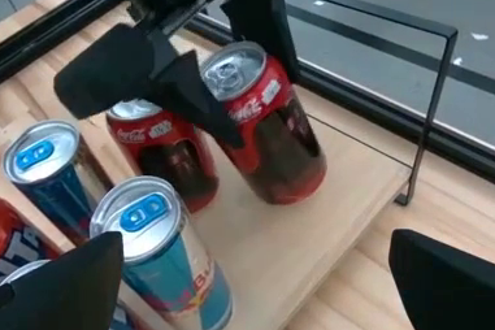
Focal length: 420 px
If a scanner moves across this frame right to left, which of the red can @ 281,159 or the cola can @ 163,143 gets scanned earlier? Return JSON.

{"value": "the red can"}

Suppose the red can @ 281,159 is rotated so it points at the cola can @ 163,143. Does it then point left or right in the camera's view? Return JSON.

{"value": "left"}

